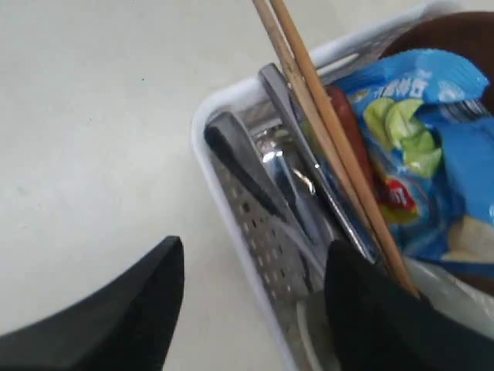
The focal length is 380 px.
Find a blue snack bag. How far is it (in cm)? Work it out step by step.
Location: (411, 98)
Opposite edges: (400, 53), (462, 220)
Span in pixels = √((462 − 400)² + (220 − 53)²) = 178 px
Actual span ≈ 7.3 cm
Depth = focal length × actual span ÷ span in pixels = 380 × 7.3 ÷ 178 = 15.6 cm
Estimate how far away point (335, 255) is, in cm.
10.8
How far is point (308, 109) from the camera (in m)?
0.157
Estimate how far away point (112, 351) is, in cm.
6.2
